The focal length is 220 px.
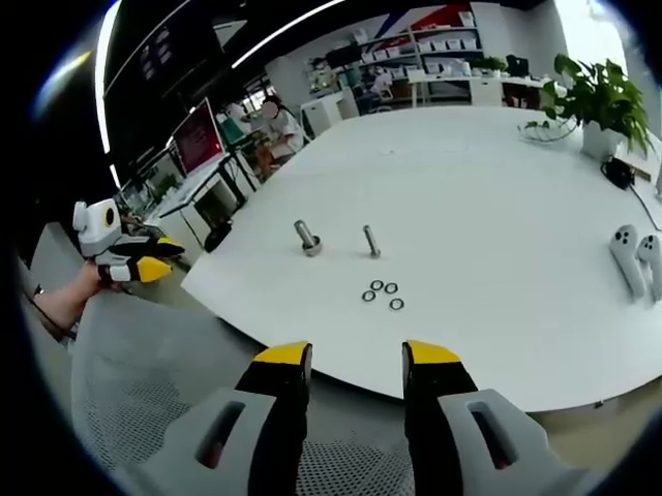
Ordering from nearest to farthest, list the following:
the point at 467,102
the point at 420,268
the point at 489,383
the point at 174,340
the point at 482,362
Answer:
the point at 489,383 → the point at 482,362 → the point at 420,268 → the point at 174,340 → the point at 467,102

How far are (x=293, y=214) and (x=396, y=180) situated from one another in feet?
0.866

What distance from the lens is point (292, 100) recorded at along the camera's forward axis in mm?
4611

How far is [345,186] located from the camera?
1.773 ft

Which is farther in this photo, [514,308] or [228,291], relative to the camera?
[228,291]

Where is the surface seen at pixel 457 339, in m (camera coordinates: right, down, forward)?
(0.126, 0.106, 0.214)

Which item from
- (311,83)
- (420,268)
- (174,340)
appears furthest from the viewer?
(311,83)

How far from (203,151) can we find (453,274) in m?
0.925

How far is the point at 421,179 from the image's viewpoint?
1.503 ft

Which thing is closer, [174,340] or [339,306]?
[339,306]

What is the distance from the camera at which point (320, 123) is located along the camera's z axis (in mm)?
3276

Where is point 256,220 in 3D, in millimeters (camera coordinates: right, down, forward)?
(-266, -78, 590)

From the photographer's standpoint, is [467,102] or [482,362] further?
[467,102]

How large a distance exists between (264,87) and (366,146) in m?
5.564

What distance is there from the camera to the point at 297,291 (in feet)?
1.149

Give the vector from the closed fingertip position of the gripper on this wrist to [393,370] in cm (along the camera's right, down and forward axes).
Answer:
(4.0, 8.4, 9.0)

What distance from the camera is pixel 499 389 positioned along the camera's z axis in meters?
0.154

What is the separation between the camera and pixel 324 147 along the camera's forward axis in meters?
0.854

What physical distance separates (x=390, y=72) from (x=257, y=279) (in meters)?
5.728

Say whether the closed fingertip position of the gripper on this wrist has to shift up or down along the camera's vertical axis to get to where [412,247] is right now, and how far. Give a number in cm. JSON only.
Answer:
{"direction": "up", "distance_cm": 5.6}

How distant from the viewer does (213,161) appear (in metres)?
0.677

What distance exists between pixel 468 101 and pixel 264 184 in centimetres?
484.1

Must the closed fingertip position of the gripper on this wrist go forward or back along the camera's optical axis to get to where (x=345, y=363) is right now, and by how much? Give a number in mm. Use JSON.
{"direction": "forward", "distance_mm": 114}

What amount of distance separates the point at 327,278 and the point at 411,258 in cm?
13.5

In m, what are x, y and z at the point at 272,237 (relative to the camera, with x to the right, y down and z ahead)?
(-0.177, -0.025, 0.492)

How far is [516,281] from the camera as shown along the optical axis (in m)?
0.228

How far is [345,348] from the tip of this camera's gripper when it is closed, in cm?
14.7
